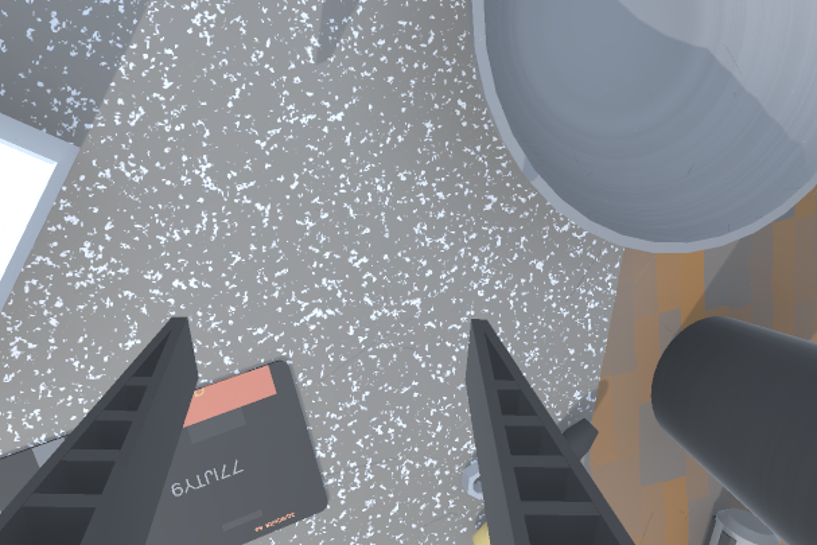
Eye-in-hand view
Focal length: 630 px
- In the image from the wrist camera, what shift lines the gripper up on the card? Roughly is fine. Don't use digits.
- Left four centimetres; down seven centimetres
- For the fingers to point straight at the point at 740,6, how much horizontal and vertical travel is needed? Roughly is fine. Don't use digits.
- Right thirteen centimetres; up five centimetres
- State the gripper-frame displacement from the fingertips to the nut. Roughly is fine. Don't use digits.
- Right four centimetres; down nine centimetres; forward four centimetres
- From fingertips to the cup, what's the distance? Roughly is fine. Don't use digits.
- Fourteen centimetres
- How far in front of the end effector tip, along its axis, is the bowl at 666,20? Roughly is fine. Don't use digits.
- Eleven centimetres
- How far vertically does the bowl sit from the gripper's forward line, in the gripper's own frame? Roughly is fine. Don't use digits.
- Up four centimetres
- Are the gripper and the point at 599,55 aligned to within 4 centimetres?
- No
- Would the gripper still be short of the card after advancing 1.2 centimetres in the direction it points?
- Yes
